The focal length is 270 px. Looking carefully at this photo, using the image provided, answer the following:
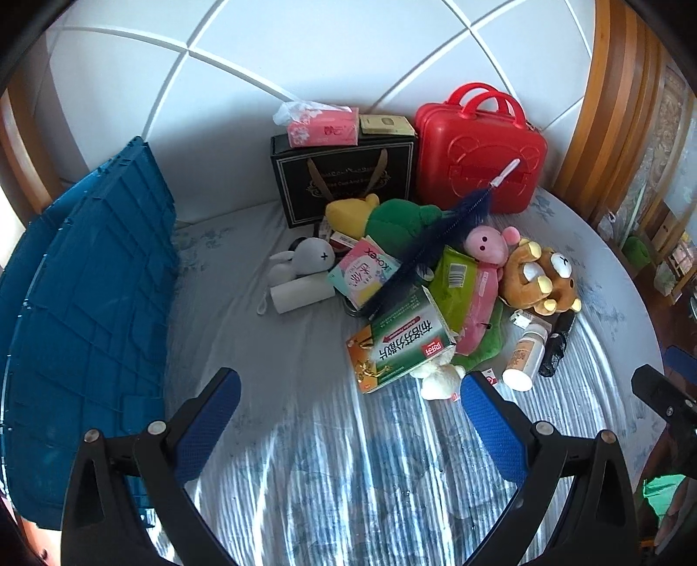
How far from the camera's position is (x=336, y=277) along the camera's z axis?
39.3cm

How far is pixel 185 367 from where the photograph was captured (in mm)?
388

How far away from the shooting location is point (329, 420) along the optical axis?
0.340 metres

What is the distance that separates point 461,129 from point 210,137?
0.514 m

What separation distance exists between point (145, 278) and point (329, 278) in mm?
287

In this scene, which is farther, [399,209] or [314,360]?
[399,209]

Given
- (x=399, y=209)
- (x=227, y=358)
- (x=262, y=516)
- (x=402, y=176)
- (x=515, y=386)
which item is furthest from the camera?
(x=402, y=176)

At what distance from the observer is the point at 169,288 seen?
42.5cm

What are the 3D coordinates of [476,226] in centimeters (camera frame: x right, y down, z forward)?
(21.6, -11.5, 40.3)

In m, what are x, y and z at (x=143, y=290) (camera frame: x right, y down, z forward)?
(-0.293, -0.006, 0.302)

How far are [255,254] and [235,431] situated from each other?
341 millimetres

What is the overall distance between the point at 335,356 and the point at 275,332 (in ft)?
0.347

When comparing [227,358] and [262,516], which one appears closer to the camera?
[262,516]

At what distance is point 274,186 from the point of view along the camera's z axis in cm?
59.9

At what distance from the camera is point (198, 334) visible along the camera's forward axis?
0.424 m

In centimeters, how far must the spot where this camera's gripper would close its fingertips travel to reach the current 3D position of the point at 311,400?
25.9

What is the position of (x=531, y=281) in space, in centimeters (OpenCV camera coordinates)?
(28.2, -2.1, 34.1)

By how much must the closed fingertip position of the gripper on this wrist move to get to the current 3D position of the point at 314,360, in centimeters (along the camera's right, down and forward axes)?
(-4.9, 6.4, 26.0)

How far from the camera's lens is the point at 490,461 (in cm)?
28.5

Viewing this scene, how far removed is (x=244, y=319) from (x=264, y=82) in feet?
1.551

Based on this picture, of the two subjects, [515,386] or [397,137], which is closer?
[515,386]

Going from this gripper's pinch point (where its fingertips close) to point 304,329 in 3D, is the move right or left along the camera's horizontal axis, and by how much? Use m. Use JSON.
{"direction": "left", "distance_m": 0.069}

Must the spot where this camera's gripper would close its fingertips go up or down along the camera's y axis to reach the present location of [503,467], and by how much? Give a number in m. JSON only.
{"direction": "down", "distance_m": 0.023}

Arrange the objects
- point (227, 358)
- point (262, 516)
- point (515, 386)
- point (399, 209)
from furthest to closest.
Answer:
point (399, 209), point (227, 358), point (515, 386), point (262, 516)

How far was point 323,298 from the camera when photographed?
439 mm

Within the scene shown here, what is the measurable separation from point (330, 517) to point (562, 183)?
107.5 centimetres

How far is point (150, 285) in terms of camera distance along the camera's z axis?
324mm
